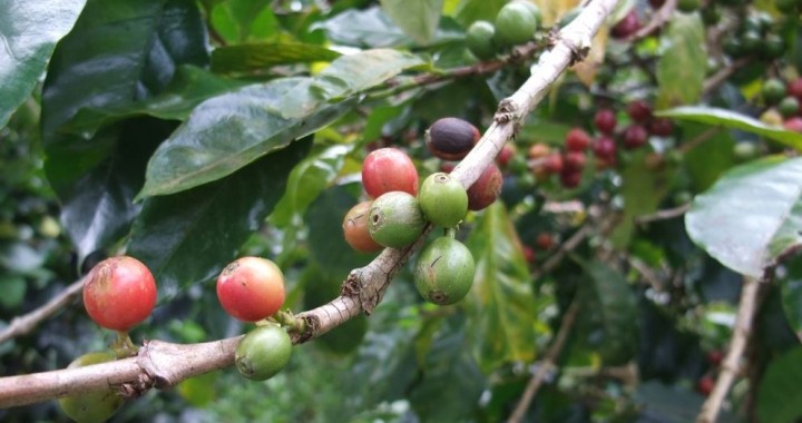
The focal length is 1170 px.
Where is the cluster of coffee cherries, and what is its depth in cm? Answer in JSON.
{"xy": [420, 209], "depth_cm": 21.7}
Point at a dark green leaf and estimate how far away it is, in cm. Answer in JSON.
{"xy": [209, 220], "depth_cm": 28.1}
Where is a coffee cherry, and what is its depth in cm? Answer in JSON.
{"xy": [119, 293], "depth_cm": 21.5}
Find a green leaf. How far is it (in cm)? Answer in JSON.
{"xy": [231, 137], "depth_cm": 27.4}
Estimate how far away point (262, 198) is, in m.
0.286
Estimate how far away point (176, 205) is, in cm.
28.0
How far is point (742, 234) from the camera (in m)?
0.272
